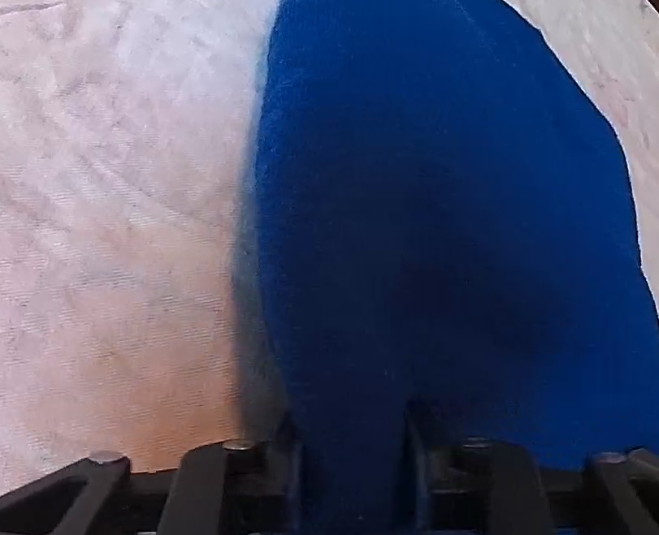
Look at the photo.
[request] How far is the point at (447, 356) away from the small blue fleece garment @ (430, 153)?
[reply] 6.0cm.
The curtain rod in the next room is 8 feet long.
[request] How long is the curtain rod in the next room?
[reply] The curtain rod in the next room is 8 feet long.
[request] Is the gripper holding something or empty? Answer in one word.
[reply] Holding
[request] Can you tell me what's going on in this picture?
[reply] A dark gripper at the bottom edge has a piece of blue fabric between its jaws, above a pale, slightly wrinkled surface.
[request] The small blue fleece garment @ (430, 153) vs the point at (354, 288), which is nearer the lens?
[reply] The point at (354, 288).
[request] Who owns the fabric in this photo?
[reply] I can't tell who owns it from the photo.
